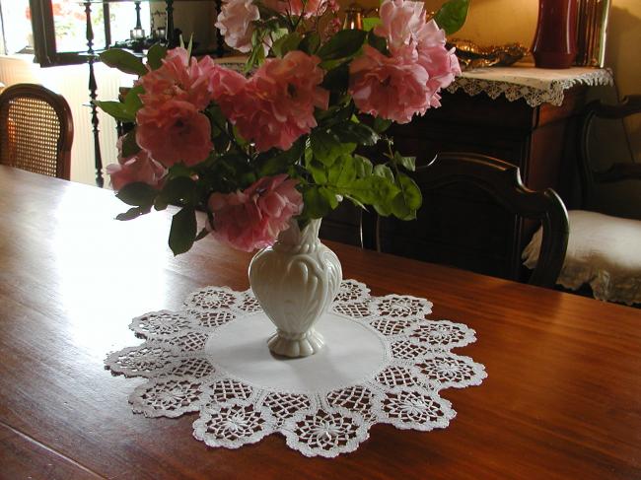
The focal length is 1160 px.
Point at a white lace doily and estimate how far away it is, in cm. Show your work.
Position in the image: (298, 389)
Edges: (106, 363), (484, 372)
Apparent size = sqrt((484 - 106)**2 + (372 - 363)**2) = 378 px
Physical size ~ 56.6 cm
Distance = focal length * physical size / apparent size = 1160 * 56.6 / 378 = 173.7 cm
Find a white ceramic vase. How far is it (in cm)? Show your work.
Position in the image: (296, 288)
Edges: (292, 356), (296, 221)
Apparent size = sqrt((296 - 292)**2 + (356 - 221)**2) = 135 px
Physical size ~ 20.1 cm
Distance = focal length * physical size / apparent size = 1160 * 20.1 / 135 = 172.7 cm
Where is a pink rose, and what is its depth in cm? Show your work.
Position in the image: (280, 101)
Edges: (247, 138), (318, 57)
Apparent size = sqrt((318 - 247)**2 + (138 - 57)**2) = 108 px
Physical size ~ 13.9 cm
Distance = focal length * physical size / apparent size = 1160 * 13.9 / 108 = 149.3 cm
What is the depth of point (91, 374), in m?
1.719
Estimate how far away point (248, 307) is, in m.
1.964
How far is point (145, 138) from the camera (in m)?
1.493
